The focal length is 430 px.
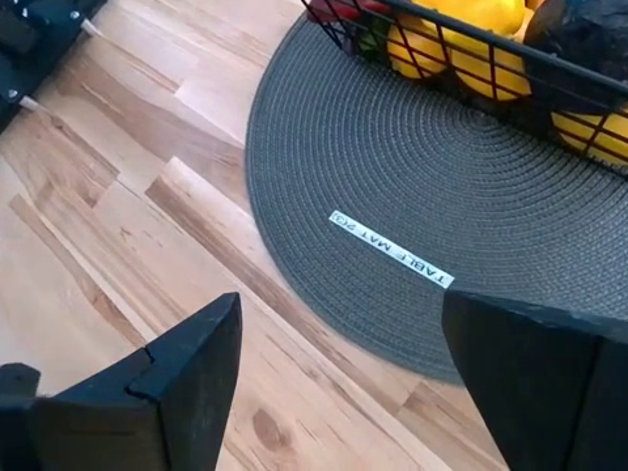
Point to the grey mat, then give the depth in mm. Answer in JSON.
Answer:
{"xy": [402, 236], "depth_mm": 302}

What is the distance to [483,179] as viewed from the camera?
296 millimetres

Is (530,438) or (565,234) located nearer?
(530,438)

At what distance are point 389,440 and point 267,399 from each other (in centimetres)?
8.7

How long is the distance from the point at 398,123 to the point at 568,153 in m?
0.117

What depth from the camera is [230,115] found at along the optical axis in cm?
37.8

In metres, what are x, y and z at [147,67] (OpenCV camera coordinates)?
(-0.170, -0.171, 0.427)

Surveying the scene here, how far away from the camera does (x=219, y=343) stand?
3.29 inches

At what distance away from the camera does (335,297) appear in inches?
11.98

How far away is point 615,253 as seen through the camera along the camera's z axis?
0.260 meters

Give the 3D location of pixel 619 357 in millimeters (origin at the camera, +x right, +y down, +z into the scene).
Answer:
(41, 16, 57)

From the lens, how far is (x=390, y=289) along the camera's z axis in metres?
0.294

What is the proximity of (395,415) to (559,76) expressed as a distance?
21.3cm

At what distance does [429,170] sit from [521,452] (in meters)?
0.252

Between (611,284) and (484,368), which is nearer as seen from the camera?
(484,368)

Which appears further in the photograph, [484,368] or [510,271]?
[510,271]

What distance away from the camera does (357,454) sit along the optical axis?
0.272m

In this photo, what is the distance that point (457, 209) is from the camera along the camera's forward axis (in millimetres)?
296
